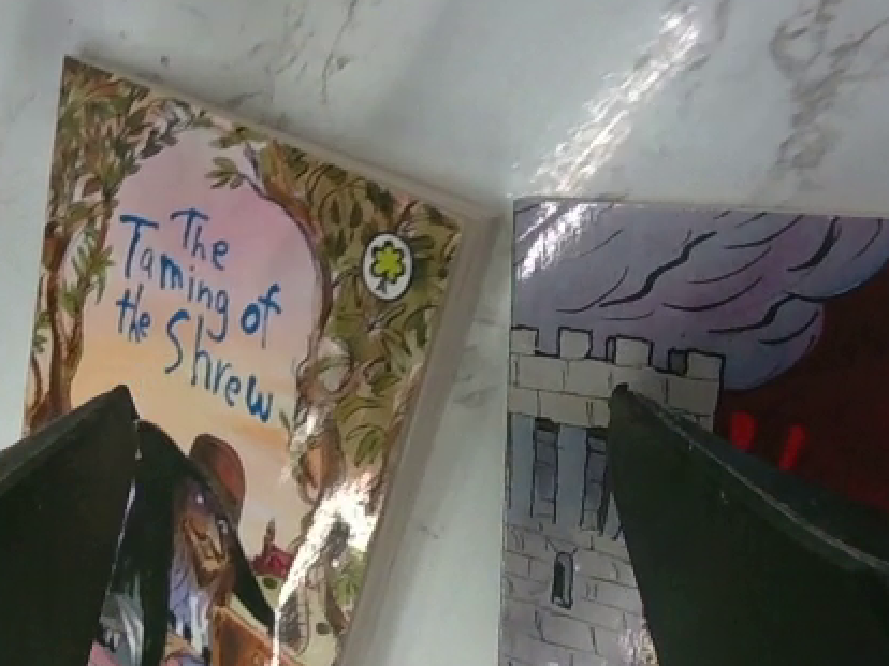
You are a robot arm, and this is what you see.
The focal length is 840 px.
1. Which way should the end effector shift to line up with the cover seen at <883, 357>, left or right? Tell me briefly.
The lateral correction needed for the cover seen at <883, 357> is to the right.
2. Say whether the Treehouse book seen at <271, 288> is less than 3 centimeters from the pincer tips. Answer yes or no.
No
